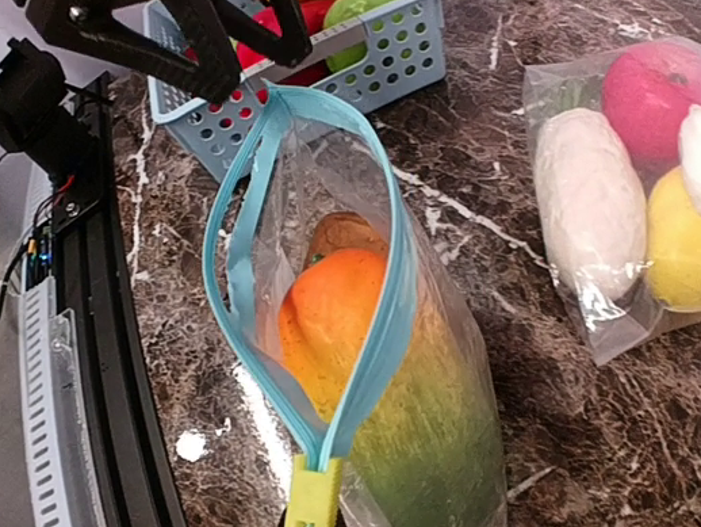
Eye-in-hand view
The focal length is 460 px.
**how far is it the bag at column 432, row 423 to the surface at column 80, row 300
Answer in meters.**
around 0.310 m

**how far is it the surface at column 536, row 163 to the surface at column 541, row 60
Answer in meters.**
around 0.153 m

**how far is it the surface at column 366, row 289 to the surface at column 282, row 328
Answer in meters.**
around 0.029 m

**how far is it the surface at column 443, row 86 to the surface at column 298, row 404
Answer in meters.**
around 0.303 m

